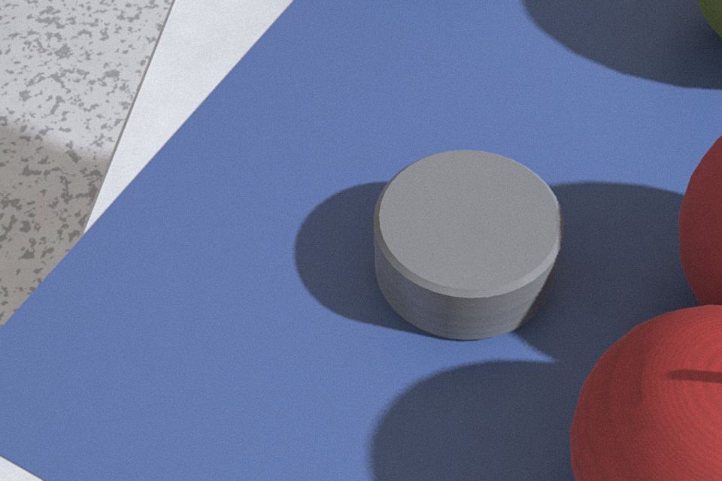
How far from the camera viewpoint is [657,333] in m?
0.211

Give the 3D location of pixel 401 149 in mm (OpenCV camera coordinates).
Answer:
(12, -28, 312)

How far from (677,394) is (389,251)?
0.286 ft

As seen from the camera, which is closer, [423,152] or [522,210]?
[522,210]

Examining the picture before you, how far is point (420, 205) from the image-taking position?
0.270 meters

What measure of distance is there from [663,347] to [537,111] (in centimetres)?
13.0

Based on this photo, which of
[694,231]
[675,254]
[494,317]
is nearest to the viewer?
[694,231]

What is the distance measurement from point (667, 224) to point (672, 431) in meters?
0.109

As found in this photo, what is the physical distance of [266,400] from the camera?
10.26 inches

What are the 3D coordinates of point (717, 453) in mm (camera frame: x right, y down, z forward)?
(66, 40, 191)

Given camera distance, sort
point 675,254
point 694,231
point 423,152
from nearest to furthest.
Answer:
point 694,231 → point 675,254 → point 423,152

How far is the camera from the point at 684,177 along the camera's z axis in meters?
0.302

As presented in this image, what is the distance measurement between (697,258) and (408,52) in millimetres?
134

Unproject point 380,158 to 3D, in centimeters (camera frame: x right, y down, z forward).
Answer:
(0.6, -2.5, 31.0)

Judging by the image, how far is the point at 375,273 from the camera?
28.2 cm

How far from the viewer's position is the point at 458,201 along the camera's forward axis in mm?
270

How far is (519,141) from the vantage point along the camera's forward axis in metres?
0.313

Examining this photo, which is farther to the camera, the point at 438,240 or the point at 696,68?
the point at 696,68

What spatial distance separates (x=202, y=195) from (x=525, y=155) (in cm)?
9.7

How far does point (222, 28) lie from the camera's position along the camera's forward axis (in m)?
0.350

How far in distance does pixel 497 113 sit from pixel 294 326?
0.098m

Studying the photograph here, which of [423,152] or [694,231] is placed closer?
[694,231]

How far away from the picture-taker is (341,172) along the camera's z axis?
30.7 cm
